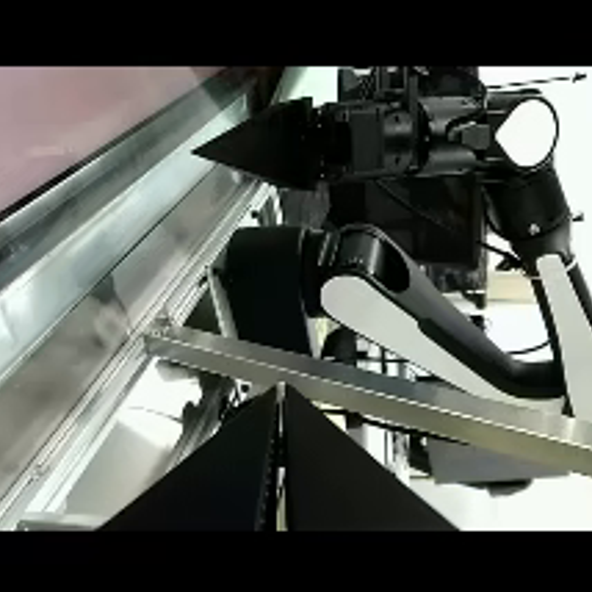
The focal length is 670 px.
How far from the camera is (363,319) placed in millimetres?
602

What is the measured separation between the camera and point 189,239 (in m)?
0.578

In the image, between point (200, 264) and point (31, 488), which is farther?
point (200, 264)

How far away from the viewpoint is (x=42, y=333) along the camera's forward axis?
382mm

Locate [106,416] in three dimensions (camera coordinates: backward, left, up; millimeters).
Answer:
(-412, 119, -76)

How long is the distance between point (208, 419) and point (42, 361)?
229 millimetres

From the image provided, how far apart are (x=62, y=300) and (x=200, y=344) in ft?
0.324

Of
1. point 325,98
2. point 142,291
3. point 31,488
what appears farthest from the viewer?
point 325,98

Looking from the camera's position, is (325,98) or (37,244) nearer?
(37,244)

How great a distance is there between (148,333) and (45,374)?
0.100 m

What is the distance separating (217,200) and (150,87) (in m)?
0.147

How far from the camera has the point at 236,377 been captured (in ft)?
1.470

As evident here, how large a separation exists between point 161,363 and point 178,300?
0.177 feet

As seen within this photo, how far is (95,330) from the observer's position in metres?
0.438

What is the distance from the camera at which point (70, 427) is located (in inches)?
15.50

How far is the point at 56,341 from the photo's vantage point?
15.58 inches

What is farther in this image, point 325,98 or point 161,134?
point 325,98

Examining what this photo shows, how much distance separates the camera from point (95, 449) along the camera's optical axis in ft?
1.307

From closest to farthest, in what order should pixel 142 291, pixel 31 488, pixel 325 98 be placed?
1. pixel 31 488
2. pixel 142 291
3. pixel 325 98

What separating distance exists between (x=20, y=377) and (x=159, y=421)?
6.31 inches

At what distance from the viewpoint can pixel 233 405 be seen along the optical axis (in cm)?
65.0

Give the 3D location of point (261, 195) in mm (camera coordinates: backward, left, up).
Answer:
(-734, 38, 111)

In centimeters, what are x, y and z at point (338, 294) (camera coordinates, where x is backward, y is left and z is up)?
(-58.8, -3.8, 0.1)
